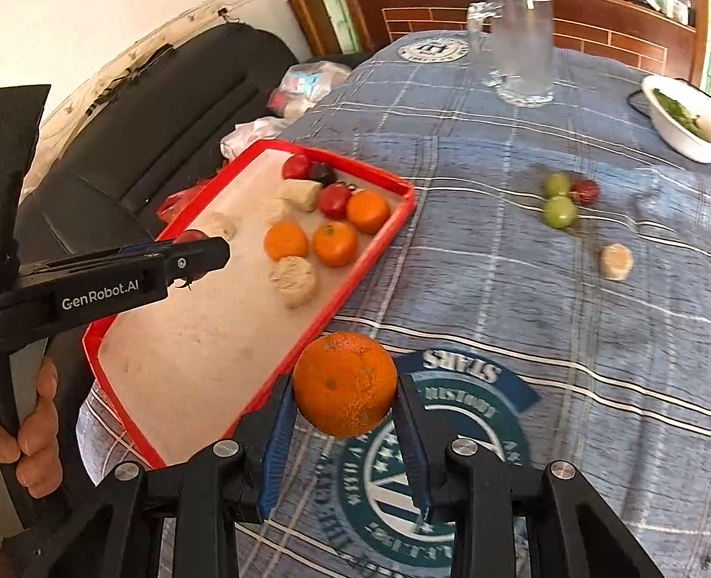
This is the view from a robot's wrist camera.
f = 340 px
From the camera's point of view, is the orange located at [344, 385] more than 200 mm away? Answer yes or no. -> no
Range to the spot at [152, 215] (millimetres)? Roughly is fine. -> around 820 mm
distance from camera to the spot at [375, 44] (millimetres)? Roughly is fine. -> around 1089 mm
Between the spot at [506, 379] and the spot at [508, 109], which is further from where the shot was taken? -> the spot at [508, 109]
If you stretched a string from the spot at [152, 215] straight to the orange located at [344, 385], how long would it be (millimetres)? Roughly is fine. -> around 944 mm
Tell me the distance between the camera and the spot at [499, 180]. Use millimetres. Roughly is fine. -> around 284 mm
